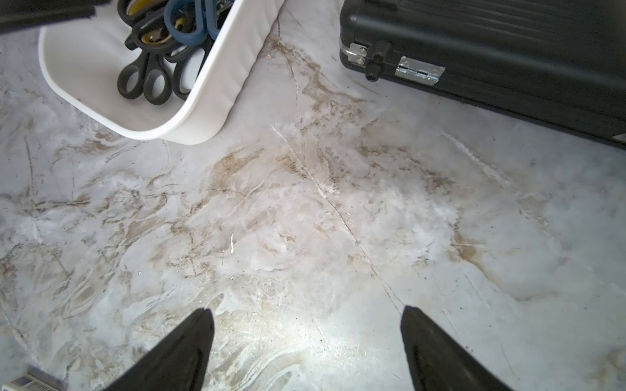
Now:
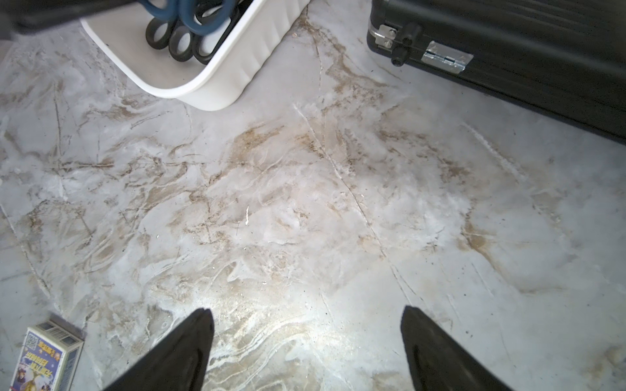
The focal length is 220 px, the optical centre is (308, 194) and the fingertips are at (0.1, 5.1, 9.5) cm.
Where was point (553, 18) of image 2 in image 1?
[517, 29]
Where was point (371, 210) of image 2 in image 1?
[359, 228]
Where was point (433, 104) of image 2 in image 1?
[411, 116]
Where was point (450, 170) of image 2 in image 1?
[434, 181]
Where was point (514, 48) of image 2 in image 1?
[483, 59]
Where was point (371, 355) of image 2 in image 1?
[371, 381]
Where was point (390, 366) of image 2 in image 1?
[391, 389]
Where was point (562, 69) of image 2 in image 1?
[532, 77]
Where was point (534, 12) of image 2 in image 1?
[499, 24]
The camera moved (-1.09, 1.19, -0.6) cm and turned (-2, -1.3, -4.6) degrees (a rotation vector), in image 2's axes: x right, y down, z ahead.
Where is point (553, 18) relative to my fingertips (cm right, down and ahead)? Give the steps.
In image 1: (517, 29)
Lens distortion: small
With the camera's turn undone = (517, 29) rotated by (2, 1.3, 4.6) degrees = (546, 31)
Disparity in y = 31 - 18 = 13 px
Pixels from centre = 31 - 194 = -163 px
Depth = (focal length × move down - pixels from centre × move ahead) / disparity = (220 × 1.19 - (-163) × (-0.6)) / 13 = (261.8 - 97.8) / 13 = 164 / 13 = 12.6 cm
Right of the camera ≈ 14.1 cm
Down from the camera ≈ -9.4 cm
From the fingertips = (right, down, depth) - fingertips = (14.1, -9.4, 12.6) - (0.1, 5.1, 9.5) = (14.0, -14.5, 3.1) cm
Between the fingers? no
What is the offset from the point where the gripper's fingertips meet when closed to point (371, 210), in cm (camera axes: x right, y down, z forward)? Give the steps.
In image 1: (359, 228)
Lens distortion: small, but non-square pixels can throw off triangulation
Estimated depth ≈ 21.0 cm
Right of the camera = (x - centre x) × depth / focal length = (371 - 308) × 21.0 / 220 = 6.0 cm
Down from the camera = (y - centre y) × depth / focal length = (210 - 194) × 21.0 / 220 = 1.5 cm
From the fingertips = (right, down, depth) - fingertips = (6.0, 1.5, 21.0) - (0.1, 5.1, 9.5) = (5.9, -3.6, 11.5) cm
Between the fingers? no
